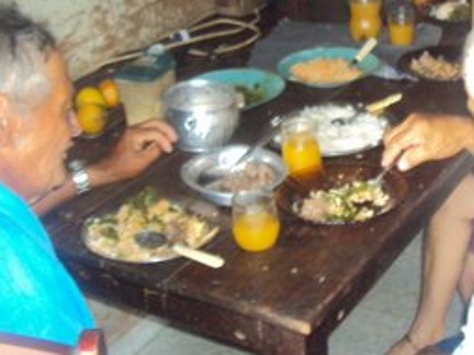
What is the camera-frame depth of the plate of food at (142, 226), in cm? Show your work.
Edge pixels: (90, 251), (212, 206)
Real size across the view: about 28.3 cm
Apparent size = sqrt((212 - 90)^2 + (251 - 206)^2) = 130 px
Focal length: about 840 px
Distance from the camera = focal length * real size / apparent size = 840 * 28.3 / 130 = 182.9 cm
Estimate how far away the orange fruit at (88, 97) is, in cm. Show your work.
Edge pixels: (74, 102), (106, 102)
Real size across the view: about 9.0 cm
Apparent size = 106 - 74 = 32 px
Distance from the camera = focal length * real size / apparent size = 840 * 9.0 / 32 = 236.2 cm
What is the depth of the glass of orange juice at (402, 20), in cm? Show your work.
Edge pixels: (401, 0), (401, 46)
Real size across the view: about 15.4 cm
Apparent size = 46 - 0 = 46 px
Distance from the camera = focal length * real size / apparent size = 840 * 15.4 / 46 = 281.2 cm
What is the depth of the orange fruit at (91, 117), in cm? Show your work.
Edge pixels: (76, 119), (107, 119)
Real size across the view: about 8.5 cm
Apparent size = 107 - 76 = 31 px
Distance from the camera = focal length * real size / apparent size = 840 * 8.5 / 31 = 230.3 cm
